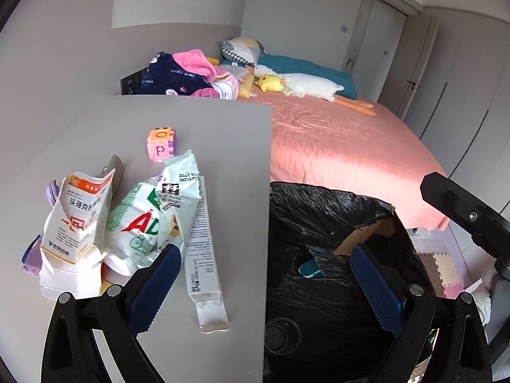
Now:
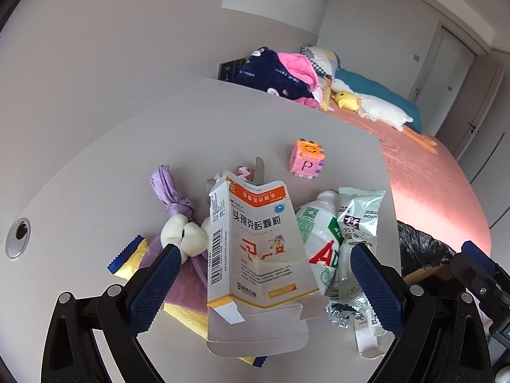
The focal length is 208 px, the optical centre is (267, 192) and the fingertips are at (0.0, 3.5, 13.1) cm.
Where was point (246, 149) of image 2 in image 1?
[121, 149]
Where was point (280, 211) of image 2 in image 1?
[103, 192]
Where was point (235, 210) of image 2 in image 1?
[73, 198]
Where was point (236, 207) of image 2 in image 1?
[75, 196]
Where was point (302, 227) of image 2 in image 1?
[126, 202]
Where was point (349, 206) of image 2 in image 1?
[164, 174]
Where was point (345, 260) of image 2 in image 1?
[161, 226]
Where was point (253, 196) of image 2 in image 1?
[95, 186]
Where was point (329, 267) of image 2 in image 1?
[145, 233]
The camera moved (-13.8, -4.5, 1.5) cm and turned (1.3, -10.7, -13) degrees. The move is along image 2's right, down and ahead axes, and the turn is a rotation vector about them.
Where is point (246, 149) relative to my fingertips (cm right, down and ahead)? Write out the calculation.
Match in image 1: (121, 149)
Lens distortion: too large to triangulate
Estimated depth ≈ 30.4 cm
Right of the camera ≈ -3.2 cm
Down from the camera ≈ -6.4 cm
Offset = (right, down, depth) - fingertips = (-3.2, -6.4, 30.4) - (0.0, 3.5, 13.1) = (-3.2, -9.9, 17.3) cm
Would closing now pinch that exact spot? no
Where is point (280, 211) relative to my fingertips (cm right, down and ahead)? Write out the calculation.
Match in image 1: (103, 192)
Lens distortion: too large to triangulate
Estimated depth ≈ 17.0 cm
Right of the camera = (x - centre x) × depth / focal length = (280 - 267) × 17.0 / 208 = 1.1 cm
Down from the camera = (y - centre y) × depth / focal length = (211 - 192) × 17.0 / 208 = 1.6 cm
Offset = (right, down, depth) - fingertips = (1.1, 1.6, 17.0) - (0.0, 3.5, 13.1) = (1.1, -1.9, 3.9) cm
Would closing now pinch that exact spot? no
